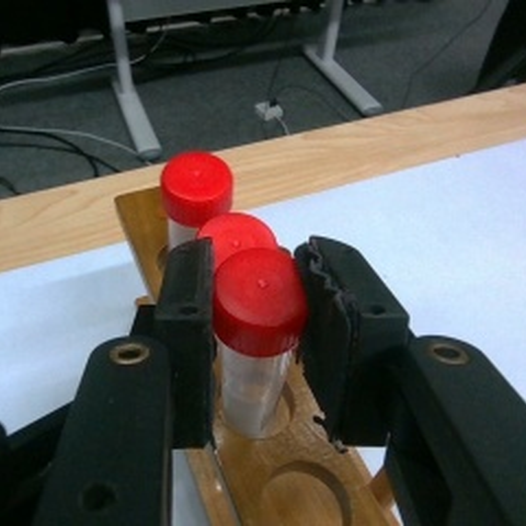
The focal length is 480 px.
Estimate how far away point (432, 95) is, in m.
1.636
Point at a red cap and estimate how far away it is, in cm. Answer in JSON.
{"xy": [261, 310], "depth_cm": 8.8}
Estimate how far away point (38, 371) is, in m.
0.240
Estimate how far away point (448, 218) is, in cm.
31.9
